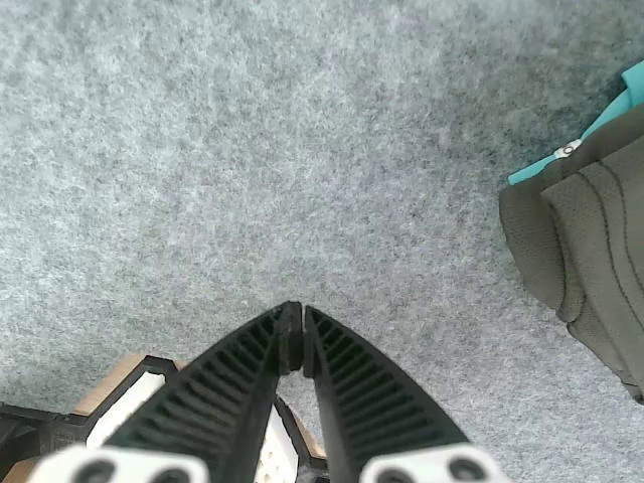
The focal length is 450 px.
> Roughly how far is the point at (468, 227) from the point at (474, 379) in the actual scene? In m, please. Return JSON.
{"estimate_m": 0.085}
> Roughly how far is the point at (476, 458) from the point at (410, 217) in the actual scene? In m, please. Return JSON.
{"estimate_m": 0.126}
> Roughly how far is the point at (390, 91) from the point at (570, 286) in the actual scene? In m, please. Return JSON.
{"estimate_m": 0.099}
